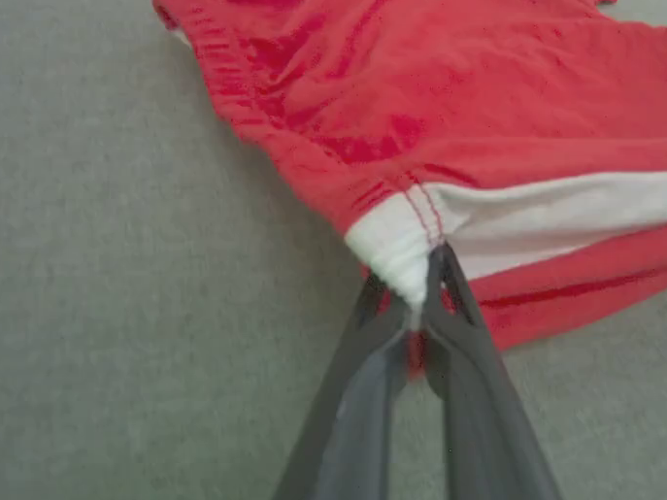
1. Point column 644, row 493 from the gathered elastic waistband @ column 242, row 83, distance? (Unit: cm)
18.2 centimetres
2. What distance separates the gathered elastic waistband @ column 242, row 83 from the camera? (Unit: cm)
17.2 centimetres
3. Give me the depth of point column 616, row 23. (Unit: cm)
23.3 centimetres
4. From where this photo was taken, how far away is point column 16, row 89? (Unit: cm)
18.1 centimetres
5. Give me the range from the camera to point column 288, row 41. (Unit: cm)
18.4 centimetres
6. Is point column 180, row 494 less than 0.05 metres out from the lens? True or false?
false
